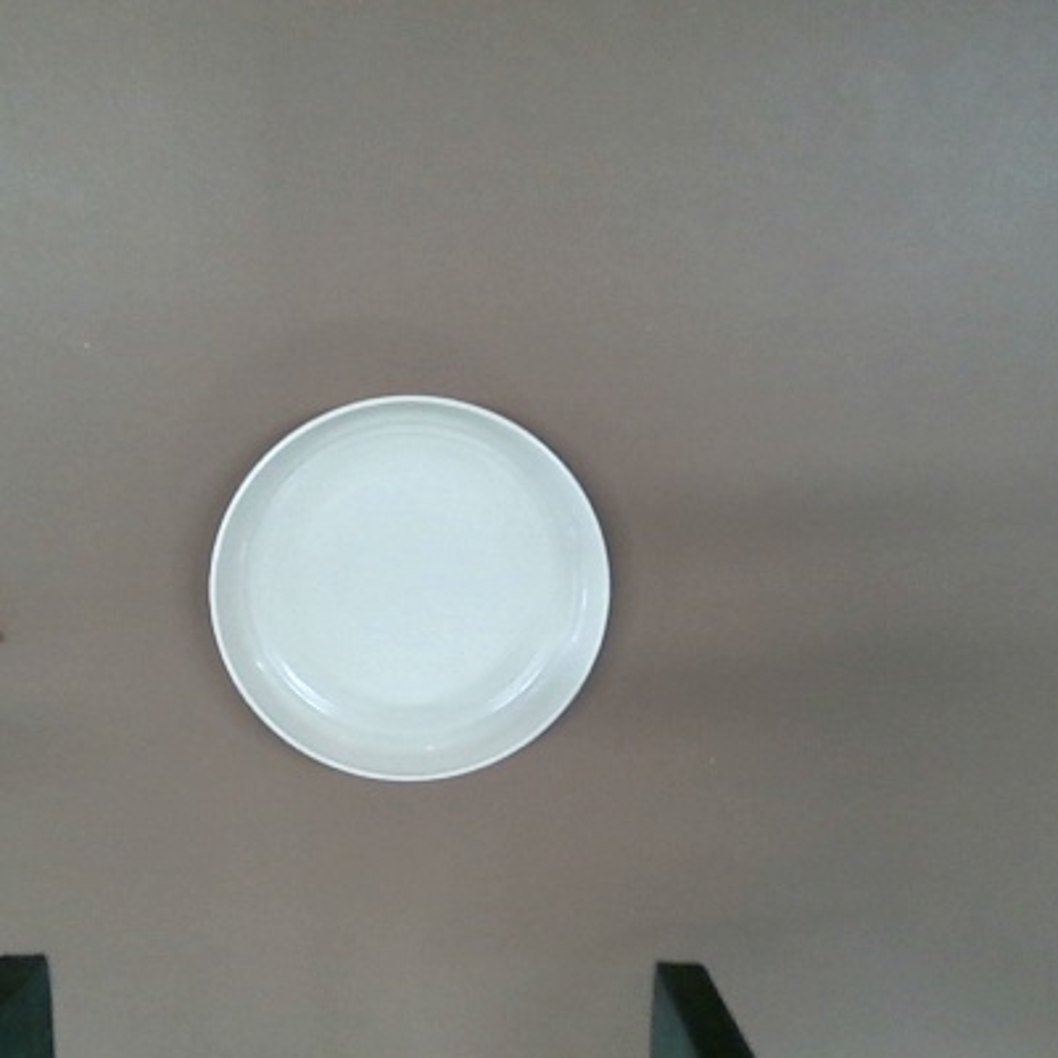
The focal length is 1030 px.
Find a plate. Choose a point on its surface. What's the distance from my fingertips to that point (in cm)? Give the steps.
Where the fingertips would meet: pixel (361, 985), depth: about 16.4 cm
Plate: pixel (407, 558), depth: about 52.2 cm
Ahead = object depth - fingertip depth = 52.2 - 16.4 = 35.8 cm
Right of the fingertips: about 0.0 cm
Down from the fingertips: about -8.8 cm
Straight-line distance = sqrt(ahead^2 + right^2 + down^2) = sqrt(35.8^2 + 0.0^2 + (-8.8)^2) = 36.9 cm
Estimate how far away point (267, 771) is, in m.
0.559
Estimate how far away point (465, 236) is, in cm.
48.1
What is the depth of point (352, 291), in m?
0.487
